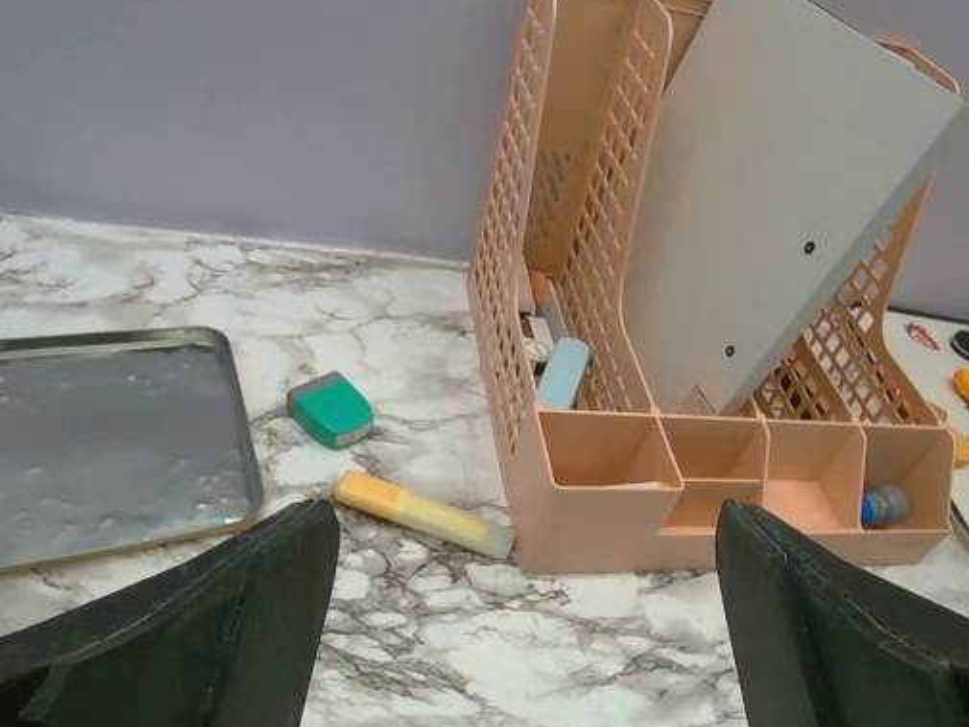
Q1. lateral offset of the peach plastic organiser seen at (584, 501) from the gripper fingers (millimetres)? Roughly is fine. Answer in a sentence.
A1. The side offset from the fingertips to the peach plastic organiser works out to 22 mm right.

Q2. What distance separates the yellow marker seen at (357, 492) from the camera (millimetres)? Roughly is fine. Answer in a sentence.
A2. The range from the camera to the yellow marker seen at (357, 492) is 479 mm.

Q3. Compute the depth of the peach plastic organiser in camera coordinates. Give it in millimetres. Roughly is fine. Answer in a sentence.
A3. The range from the camera to the peach plastic organiser is 442 mm.

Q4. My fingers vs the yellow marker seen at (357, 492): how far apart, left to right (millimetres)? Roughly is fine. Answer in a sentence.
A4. Measured left/right from the fingertips, the yellow marker seen at (357, 492) sits 121 mm left.

